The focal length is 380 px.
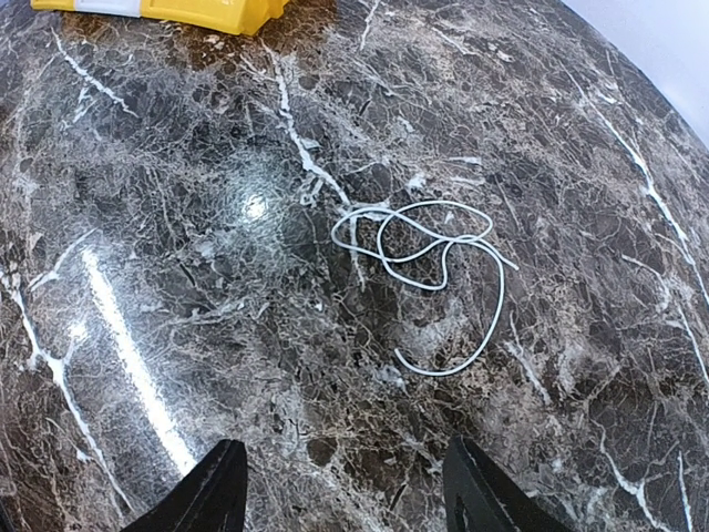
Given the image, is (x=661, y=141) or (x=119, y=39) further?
(x=119, y=39)

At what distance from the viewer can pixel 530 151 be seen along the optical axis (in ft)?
0.80

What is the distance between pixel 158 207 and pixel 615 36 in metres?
0.51

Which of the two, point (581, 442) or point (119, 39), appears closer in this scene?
point (581, 442)

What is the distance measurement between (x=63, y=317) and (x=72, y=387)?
0.05 m

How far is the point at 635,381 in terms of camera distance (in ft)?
0.64

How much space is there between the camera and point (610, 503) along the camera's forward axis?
0.17 m

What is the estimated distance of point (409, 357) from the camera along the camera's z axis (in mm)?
202

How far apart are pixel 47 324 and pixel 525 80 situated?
0.41 m

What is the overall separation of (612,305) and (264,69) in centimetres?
30.7

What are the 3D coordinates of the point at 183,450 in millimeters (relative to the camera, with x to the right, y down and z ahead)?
(-90, 103, 184)

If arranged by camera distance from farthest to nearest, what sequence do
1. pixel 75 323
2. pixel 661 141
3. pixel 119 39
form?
pixel 119 39, pixel 661 141, pixel 75 323

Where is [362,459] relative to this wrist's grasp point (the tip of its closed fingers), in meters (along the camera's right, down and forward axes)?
(0.010, 0.050, 0.091)

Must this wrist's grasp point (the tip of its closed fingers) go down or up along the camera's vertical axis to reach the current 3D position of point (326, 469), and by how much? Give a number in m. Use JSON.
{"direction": "down", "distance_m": 0.056}

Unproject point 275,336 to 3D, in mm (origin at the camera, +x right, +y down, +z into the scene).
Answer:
(-38, 38, 205)

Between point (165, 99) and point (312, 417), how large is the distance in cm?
25.6

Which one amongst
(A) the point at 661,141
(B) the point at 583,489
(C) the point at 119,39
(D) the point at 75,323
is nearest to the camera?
(B) the point at 583,489

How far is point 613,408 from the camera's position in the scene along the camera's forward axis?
18.9 cm

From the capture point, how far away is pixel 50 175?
0.24 metres

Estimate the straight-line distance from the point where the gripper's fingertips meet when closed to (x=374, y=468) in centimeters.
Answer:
10.6

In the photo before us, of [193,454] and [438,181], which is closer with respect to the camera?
[193,454]

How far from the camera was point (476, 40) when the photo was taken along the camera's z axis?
0.28 m

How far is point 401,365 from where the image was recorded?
0.657ft

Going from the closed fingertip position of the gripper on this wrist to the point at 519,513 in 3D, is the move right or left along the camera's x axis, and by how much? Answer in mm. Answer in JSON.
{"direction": "right", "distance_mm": 32}

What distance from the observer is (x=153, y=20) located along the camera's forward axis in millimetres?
296

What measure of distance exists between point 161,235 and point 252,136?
9.0 cm

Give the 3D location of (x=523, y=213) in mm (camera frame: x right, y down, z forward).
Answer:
(118, -35, 229)
